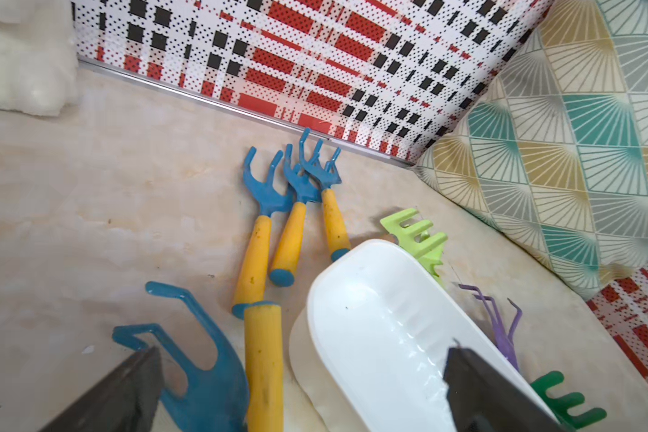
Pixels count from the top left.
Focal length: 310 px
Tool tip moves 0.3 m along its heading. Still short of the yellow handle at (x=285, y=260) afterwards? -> no
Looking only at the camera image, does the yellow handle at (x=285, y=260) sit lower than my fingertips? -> no
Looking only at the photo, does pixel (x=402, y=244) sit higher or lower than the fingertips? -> higher
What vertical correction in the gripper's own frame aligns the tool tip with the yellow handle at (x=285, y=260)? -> 0.104 m down
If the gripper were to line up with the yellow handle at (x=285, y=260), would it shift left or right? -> left
